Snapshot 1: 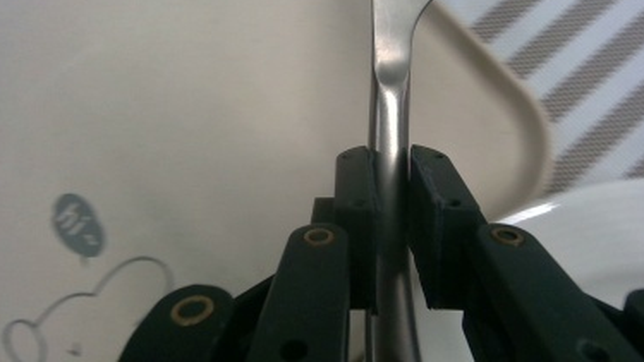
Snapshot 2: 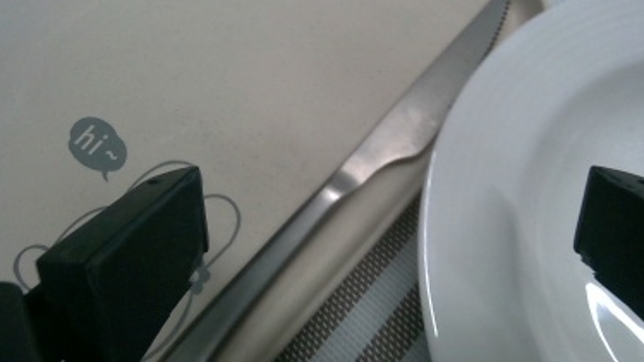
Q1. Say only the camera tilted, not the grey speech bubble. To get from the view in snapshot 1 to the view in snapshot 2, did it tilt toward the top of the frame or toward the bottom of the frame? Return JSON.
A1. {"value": "toward the bottom of the frame"}

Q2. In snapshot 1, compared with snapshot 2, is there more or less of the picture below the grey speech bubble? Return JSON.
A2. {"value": "less"}

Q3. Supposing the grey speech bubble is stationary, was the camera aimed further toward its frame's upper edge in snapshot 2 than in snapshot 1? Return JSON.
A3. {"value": "no"}

